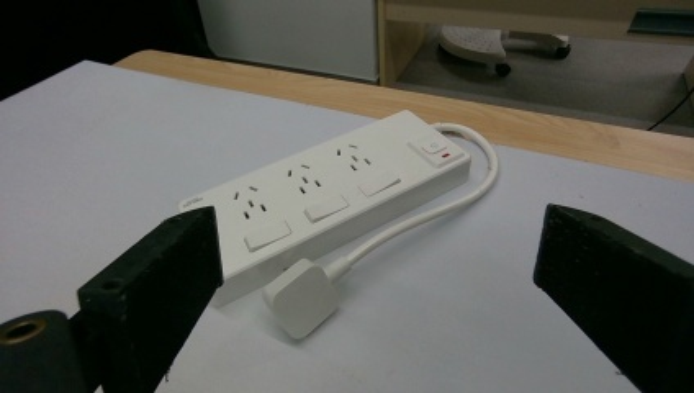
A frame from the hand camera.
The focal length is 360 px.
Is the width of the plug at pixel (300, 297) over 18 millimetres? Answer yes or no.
yes
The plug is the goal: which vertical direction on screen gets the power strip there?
down
